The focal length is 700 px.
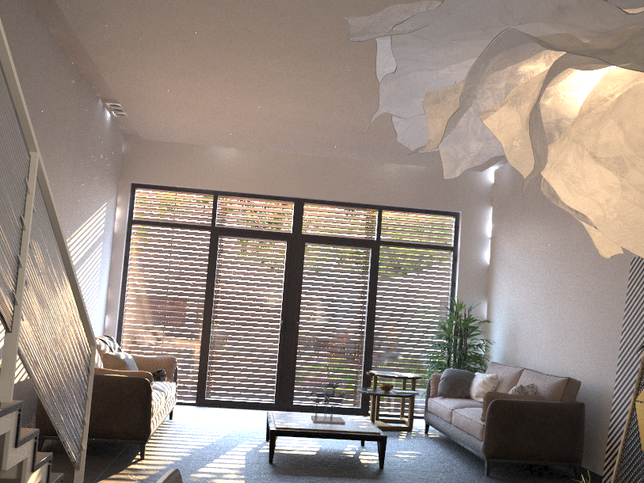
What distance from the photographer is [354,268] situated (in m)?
9.78

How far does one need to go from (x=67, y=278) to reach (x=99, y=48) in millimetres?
3136

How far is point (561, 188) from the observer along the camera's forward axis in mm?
1191

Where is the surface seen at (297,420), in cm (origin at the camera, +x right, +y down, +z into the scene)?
(-23, 170, 662)

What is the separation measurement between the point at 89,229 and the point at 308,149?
287 centimetres

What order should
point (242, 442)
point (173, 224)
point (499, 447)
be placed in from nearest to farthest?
1. point (499, 447)
2. point (242, 442)
3. point (173, 224)

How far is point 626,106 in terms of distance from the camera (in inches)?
42.9

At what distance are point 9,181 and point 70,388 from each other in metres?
1.52

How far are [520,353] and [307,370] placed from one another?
2.88 metres

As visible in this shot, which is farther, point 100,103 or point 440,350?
point 440,350

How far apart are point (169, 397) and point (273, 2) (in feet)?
14.0

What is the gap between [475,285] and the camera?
976 cm

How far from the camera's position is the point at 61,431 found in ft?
11.8

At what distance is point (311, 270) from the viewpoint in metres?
9.72

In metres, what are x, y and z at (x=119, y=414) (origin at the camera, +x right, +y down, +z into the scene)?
(-1.70, 1.45, 5.86)

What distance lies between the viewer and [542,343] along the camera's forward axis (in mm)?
7806

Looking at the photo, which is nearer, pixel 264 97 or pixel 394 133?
pixel 264 97

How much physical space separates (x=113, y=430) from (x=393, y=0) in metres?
4.05

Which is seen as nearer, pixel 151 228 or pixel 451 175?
pixel 451 175

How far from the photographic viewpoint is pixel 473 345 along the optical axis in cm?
899

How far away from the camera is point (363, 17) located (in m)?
1.16

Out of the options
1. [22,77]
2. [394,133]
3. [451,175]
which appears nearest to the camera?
[451,175]

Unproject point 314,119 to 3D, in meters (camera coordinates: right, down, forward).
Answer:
(-0.09, -1.32, 7.64)
